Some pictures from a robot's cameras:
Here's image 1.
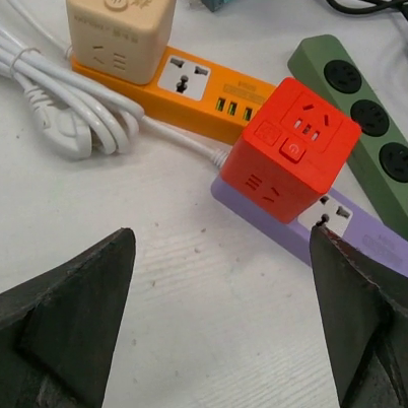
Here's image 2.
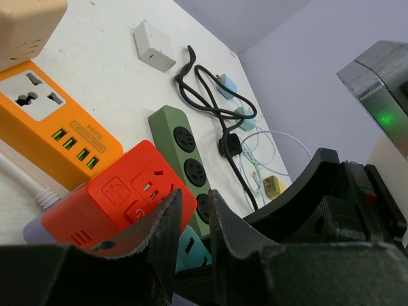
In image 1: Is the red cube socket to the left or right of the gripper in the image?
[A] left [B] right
B
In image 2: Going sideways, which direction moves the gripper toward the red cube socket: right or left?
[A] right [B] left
B
